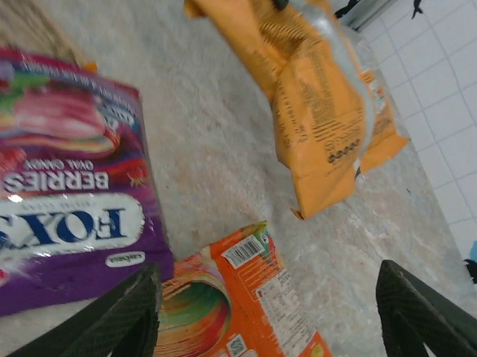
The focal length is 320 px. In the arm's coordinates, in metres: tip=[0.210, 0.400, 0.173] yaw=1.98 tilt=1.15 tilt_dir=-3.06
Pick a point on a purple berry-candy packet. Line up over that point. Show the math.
Purple berry-candy packet: pixel (69, 203)
Spot straight below the gripper: (125, 327)
Gap right in the picture ≈ -0.056 m
Gap up in the picture ≈ 0.059 m
Picture right, in the arm's axes = (cos(yaw), sin(yaw)) = (cos(1.98), sin(1.98)) = (-0.398, 0.917)
Picture up, in the arm's axes = (-sin(yaw), cos(yaw)) = (-0.917, -0.398)
Move = gap right × picture right + gap up × picture up = -0.056 × (-0.398, 0.917) + 0.059 × (-0.917, -0.398) = (-0.032, -0.075) m
Goal = tip + move = (0.210, 0.400) + (-0.032, -0.075) = (0.178, 0.325) m
Length of the move = √((-0.032)² + (-0.075)²) = 0.082 m
Lined up before the move (within 0.02 m)? 0.082 ≥ 0.02, so no
